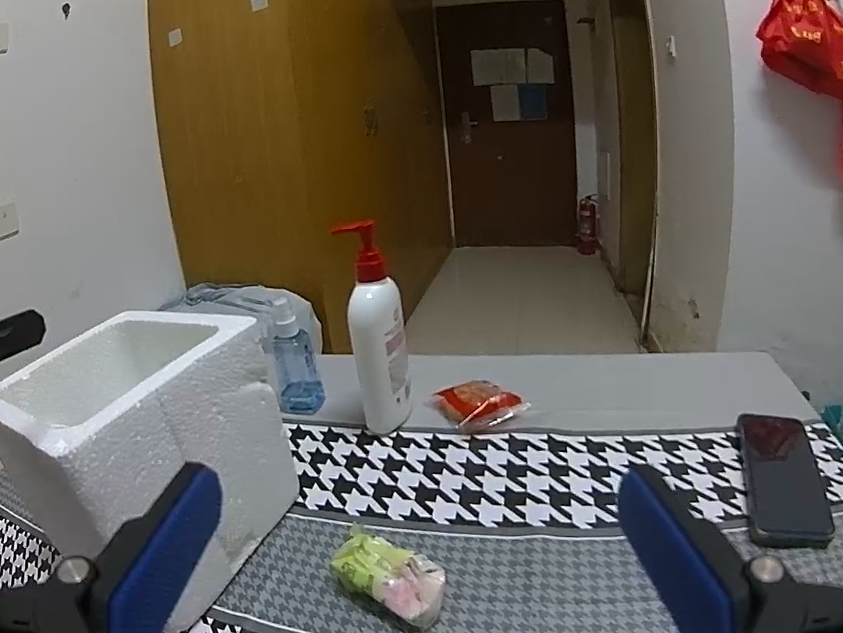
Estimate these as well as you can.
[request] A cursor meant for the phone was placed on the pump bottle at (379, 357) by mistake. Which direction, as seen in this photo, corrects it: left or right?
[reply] Right
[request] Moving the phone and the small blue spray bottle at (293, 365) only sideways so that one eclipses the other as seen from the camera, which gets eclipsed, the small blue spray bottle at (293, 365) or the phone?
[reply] The small blue spray bottle
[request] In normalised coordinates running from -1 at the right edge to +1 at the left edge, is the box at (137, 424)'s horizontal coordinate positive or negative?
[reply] Positive
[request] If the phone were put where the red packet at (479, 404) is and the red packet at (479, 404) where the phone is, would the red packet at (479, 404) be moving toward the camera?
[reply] Yes
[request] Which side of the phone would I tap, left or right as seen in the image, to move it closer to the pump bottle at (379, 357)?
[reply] Right
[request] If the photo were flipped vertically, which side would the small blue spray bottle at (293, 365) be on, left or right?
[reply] Left
